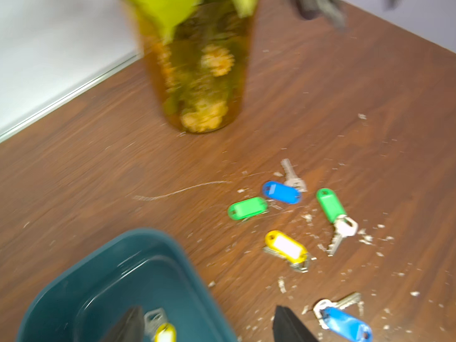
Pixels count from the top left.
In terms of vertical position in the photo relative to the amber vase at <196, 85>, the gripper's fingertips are further down.
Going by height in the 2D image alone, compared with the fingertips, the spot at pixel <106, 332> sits lower.
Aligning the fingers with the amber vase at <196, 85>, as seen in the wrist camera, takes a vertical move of 8 cm up.
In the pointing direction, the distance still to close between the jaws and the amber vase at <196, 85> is 23 cm.
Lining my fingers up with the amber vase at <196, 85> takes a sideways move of 1 cm left.
